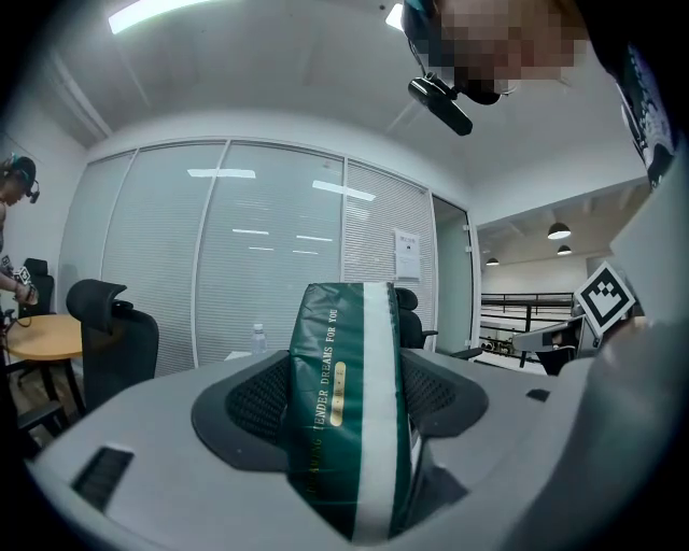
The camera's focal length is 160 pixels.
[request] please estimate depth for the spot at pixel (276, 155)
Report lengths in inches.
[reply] 46.7 in or so.
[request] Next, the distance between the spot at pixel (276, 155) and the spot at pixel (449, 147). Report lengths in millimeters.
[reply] Roughly 2735 mm in a straight line.
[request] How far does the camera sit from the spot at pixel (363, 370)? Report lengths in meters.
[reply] 0.074 m or so.
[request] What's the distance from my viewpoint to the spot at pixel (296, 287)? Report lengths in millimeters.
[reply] Looks like 1157 mm.
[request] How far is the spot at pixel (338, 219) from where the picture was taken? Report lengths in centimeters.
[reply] 131.7 cm.
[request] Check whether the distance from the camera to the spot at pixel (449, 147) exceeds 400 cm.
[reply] No
